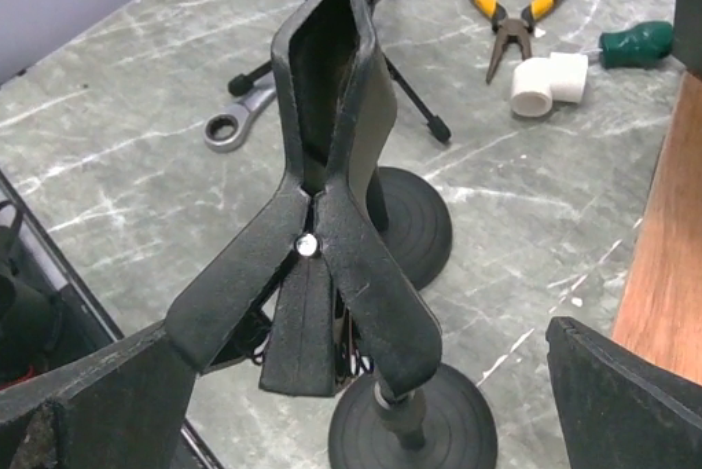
Prompt: One person says the screwdriver at 633,48 is left of the wrench at 228,125 in the camera view; another says right. Which word did the correct person use: left or right?
Response: Right

Prompt: If the left side of the image is trimmed away right up to the gripper, is the screwdriver at 633,48 removed?
Response: No

Prompt: Would it be wrong to say the gripper is to the left of the wrench at 228,125 in the wrist camera image?
Response: Yes

